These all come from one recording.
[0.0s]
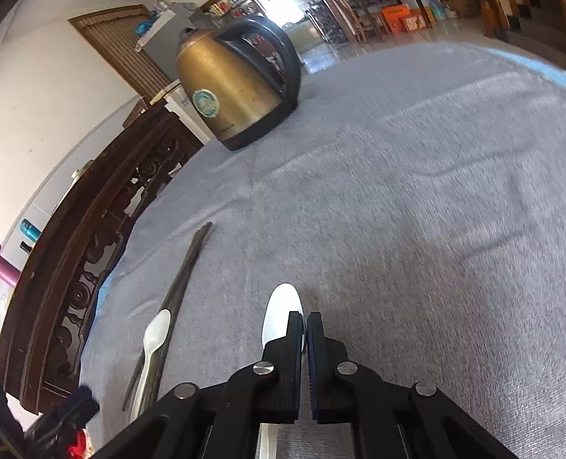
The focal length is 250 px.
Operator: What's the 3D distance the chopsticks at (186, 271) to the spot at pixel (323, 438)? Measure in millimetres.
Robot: Roughly 210 millimetres in a straight line.
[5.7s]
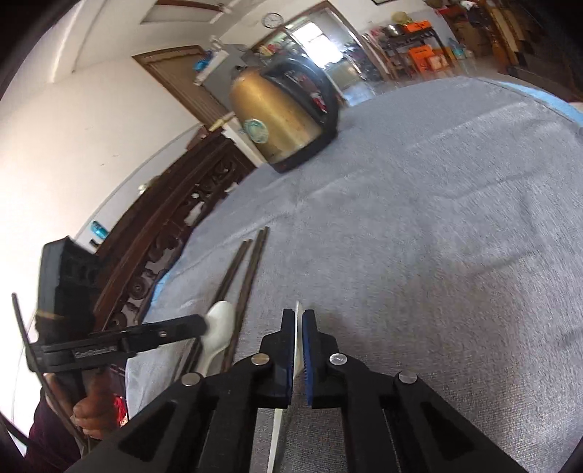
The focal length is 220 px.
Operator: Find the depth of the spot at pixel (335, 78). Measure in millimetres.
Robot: Estimated at 3390 millimetres.
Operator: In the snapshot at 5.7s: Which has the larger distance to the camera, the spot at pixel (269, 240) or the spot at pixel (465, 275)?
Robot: Farther: the spot at pixel (269, 240)
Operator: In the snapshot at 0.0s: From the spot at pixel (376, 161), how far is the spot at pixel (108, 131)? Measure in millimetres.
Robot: It's about 2170 millimetres.
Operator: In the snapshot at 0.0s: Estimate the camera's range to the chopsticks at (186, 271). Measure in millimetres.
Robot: 252 millimetres from the camera.
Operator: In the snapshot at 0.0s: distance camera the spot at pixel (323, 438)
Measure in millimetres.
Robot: The spot at pixel (323, 438) sits about 91 millimetres away.
